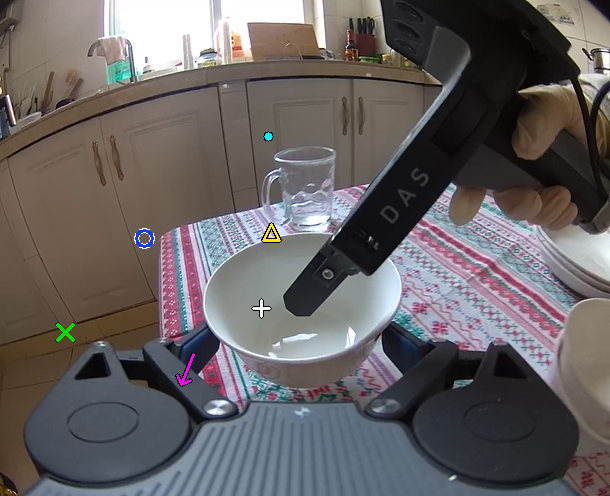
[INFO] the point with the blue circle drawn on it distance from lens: 82.6 centimetres
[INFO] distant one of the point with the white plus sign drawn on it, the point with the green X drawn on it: the point with the green X drawn on it
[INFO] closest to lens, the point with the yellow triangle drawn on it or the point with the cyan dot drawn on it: the point with the yellow triangle drawn on it
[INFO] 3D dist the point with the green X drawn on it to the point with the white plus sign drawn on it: 113.9 centimetres
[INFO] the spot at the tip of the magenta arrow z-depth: 6.8 centimetres
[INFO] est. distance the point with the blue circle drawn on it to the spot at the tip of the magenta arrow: 90.3 centimetres
